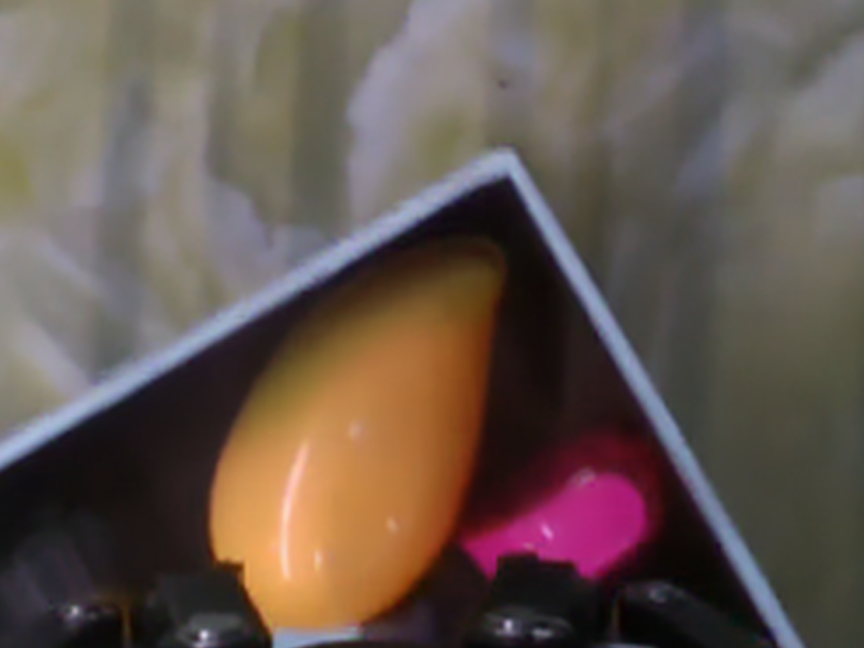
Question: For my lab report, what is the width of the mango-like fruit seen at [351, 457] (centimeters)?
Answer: 4.3

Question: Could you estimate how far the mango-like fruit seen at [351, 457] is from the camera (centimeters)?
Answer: 28.9

